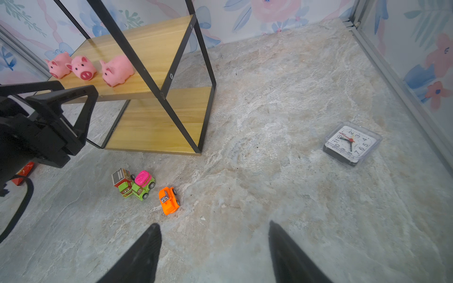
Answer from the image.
- After going 98 millimetres forward, am I still short of the red-green truck seen at 123,182?
- yes
- After going 400 millimetres forward, am I still short of the small alarm clock seen at 351,143?
- no
- Is the red-green truck seen at 123,182 to the gripper's left or to its right?
- left
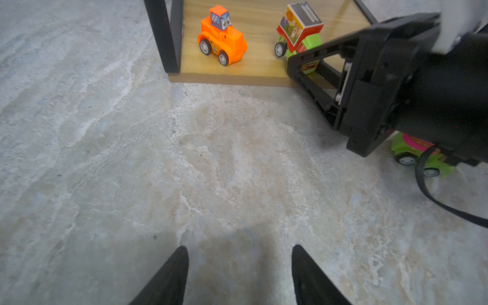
- After going 100 millimetres forward, am I still short of the pink-green car seen at 412,153?
- no
- Is the pink-green car seen at 412,153 to the gripper's left or to its right?
- right
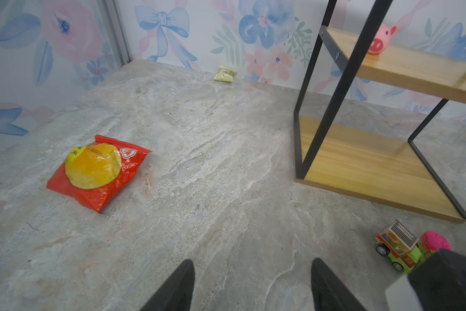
- Is the pink-green car seen at 397,247 to the gripper's left or to its right?
- right
